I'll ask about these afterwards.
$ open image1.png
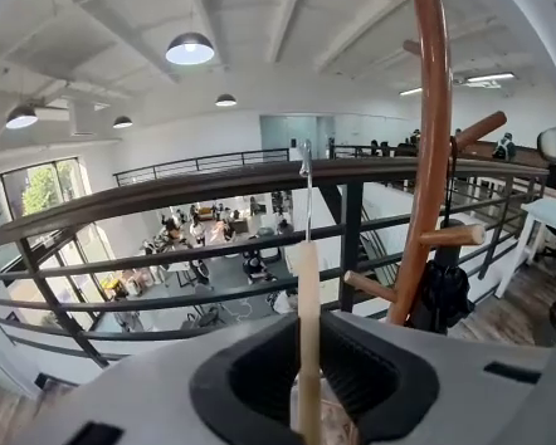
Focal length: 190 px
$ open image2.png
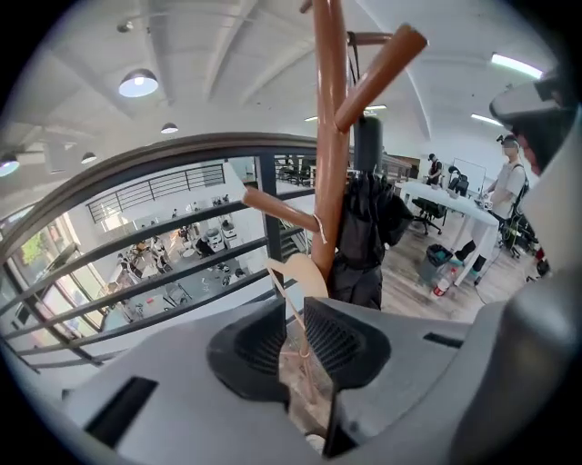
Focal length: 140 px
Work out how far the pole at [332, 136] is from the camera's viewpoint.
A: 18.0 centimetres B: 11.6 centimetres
B
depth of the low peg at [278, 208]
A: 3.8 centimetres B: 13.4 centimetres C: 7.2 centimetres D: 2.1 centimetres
B
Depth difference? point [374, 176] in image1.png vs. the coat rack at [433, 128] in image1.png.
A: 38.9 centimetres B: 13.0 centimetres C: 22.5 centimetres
A
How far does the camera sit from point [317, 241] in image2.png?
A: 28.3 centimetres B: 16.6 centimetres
B
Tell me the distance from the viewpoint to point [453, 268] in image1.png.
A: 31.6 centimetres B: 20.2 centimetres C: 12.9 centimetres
B
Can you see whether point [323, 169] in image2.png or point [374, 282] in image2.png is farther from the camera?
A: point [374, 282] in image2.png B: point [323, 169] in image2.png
A
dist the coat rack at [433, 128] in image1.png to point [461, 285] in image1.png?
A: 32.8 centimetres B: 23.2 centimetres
B
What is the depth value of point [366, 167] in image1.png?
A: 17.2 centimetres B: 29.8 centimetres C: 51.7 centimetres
C
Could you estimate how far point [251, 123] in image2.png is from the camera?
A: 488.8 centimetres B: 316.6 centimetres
A
